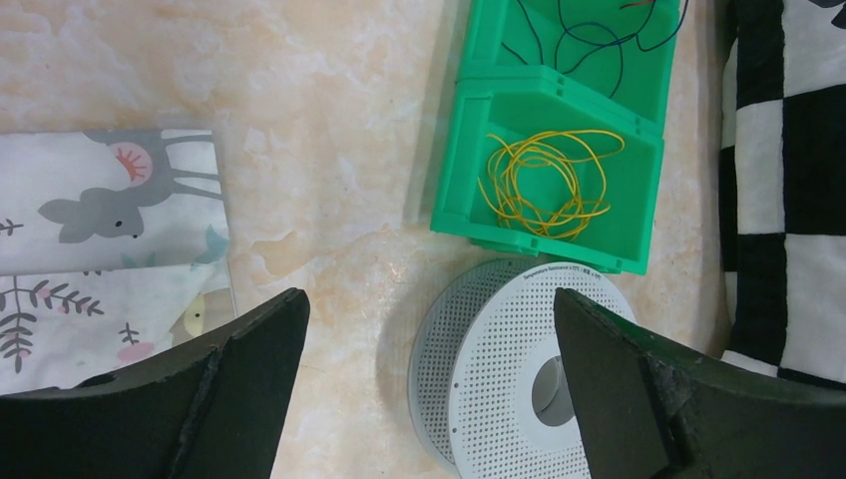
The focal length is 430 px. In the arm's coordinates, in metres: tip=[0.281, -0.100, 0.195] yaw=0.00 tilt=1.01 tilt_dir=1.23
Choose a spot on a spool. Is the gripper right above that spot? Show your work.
Spool: at (499, 369)
Where the gripper would land: (312, 278)
Offset right in the picture: about 0.117 m
Offset up in the picture: about -0.063 m
Picture right, in the arm's axes = (cos(yaw), sin(yaw)) = (cos(0.00), sin(0.00)) = (1.000, 0.000)
Picture up, in the arm's axes = (-sin(yaw), cos(yaw)) = (0.000, 1.000)
Move = offset right * picture right + offset up * picture up = 0.117 * (1.000, 0.000) + (-0.063) * (0.000, 1.000) = (0.117, -0.063) m
Goal = tip + move = (0.281, -0.100) + (0.117, -0.063) = (0.398, -0.163) m
Length of the move = sqrt(0.117^2 + (-0.063)^2) = 0.133 m
Lined up (within 0.02 m)? 0.133 >= 0.02, so no
